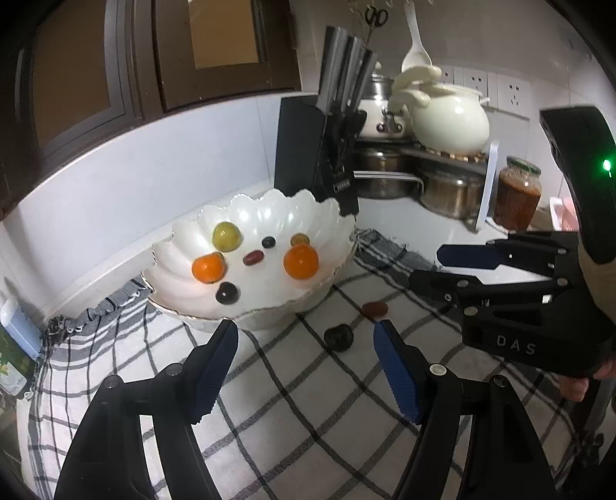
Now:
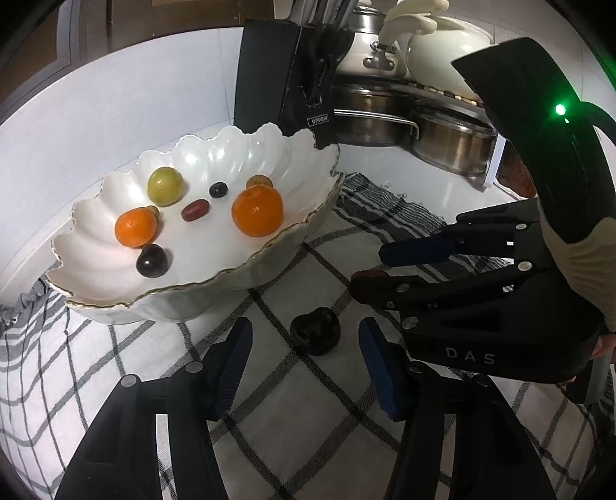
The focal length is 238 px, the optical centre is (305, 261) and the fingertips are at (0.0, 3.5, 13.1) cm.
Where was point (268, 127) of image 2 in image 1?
[304, 193]
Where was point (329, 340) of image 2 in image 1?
[346, 344]
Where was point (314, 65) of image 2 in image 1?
[337, 143]
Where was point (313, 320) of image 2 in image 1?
[338, 332]
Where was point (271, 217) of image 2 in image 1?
[311, 267]
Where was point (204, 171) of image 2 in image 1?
[255, 226]
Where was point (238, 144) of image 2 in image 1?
[281, 206]
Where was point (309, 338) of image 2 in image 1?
[335, 341]
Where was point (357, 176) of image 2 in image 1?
[371, 232]
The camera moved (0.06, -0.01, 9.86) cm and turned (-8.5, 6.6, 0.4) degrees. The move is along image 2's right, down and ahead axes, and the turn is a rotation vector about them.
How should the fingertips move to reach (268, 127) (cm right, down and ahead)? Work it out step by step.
Same point in image 1: (304, 193)
Lens distortion: too large to triangulate
Depth ≈ 25.6 cm
Right of the camera ≈ -4.5 cm
Down from the camera ≈ -16.6 cm
Offset = (right, down, depth) - fingertips = (-4.5, -16.6, 25.6) - (0.0, 3.5, 13.1) = (-4.5, -20.1, 12.5) cm
If I closed now, would that point be between the fingertips? no
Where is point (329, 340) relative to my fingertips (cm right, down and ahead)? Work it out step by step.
Same point in image 1: (346, 344)
Lens distortion: too large to triangulate
Depth ≈ 12.8 cm
Right of the camera ≈ 1.4 cm
Down from the camera ≈ 4.4 cm
Offset = (right, down, depth) - fingertips = (1.4, 4.4, 12.8) - (0.0, 3.5, 13.1) = (1.4, 0.9, -0.3) cm
If I closed now, would that point be between the fingertips? yes
